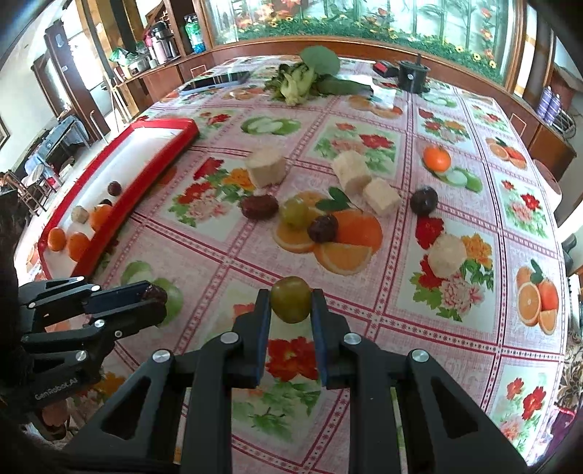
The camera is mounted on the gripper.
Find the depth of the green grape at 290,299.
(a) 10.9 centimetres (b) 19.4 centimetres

a

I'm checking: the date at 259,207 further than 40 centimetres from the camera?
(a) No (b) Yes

a

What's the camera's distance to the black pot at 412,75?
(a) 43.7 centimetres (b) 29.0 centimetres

b

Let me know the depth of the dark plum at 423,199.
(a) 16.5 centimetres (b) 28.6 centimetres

a

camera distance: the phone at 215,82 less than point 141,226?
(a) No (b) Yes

a

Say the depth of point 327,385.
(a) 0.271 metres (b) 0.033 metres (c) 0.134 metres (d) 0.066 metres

d

